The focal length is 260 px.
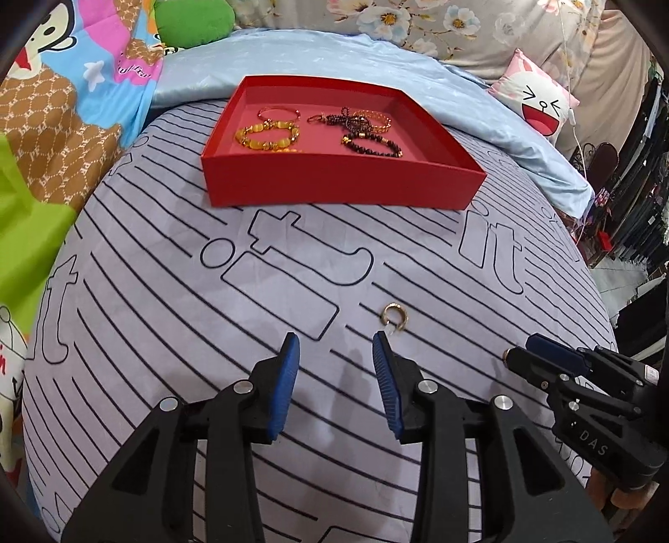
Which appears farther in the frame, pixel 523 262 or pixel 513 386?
pixel 523 262

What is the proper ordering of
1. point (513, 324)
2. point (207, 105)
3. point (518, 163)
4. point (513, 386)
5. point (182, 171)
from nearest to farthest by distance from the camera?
point (513, 386) < point (513, 324) < point (182, 171) < point (207, 105) < point (518, 163)

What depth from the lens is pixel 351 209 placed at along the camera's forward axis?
0.683 ft

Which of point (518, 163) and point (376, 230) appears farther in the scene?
point (518, 163)

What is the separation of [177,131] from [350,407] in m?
0.354

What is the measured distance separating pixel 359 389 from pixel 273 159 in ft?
0.508

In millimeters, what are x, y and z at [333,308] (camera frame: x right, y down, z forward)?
(-1, 23, 158)

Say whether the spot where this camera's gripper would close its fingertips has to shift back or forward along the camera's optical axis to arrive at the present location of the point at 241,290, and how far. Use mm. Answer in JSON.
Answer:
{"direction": "forward", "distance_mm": 23}

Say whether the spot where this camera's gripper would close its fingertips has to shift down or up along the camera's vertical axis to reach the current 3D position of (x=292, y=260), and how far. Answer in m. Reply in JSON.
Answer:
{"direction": "up", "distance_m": 0.042}

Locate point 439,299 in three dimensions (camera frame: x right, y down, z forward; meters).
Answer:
(0.076, 0.020, 0.176)

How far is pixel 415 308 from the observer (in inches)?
6.64

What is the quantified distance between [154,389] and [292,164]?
16.9cm

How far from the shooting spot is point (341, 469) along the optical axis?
107mm

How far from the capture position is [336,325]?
15.3 cm

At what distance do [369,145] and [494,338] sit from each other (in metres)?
0.244

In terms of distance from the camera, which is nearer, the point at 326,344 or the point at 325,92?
the point at 326,344

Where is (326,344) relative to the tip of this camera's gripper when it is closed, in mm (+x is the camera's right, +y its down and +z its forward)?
(-5, 8, 15)

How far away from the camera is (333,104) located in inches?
13.03

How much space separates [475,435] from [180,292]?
0.172 m

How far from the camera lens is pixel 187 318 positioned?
0.137m

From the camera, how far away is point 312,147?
0.839 feet

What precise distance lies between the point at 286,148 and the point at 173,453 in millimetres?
270

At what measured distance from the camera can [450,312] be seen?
0.171 meters

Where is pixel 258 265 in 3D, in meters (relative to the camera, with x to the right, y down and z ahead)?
(-0.051, -0.004, 0.166)

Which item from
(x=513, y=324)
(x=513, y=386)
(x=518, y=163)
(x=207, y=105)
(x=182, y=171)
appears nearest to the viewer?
(x=513, y=386)

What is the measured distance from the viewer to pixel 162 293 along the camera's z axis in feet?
0.463

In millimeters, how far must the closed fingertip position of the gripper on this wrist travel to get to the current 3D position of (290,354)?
33
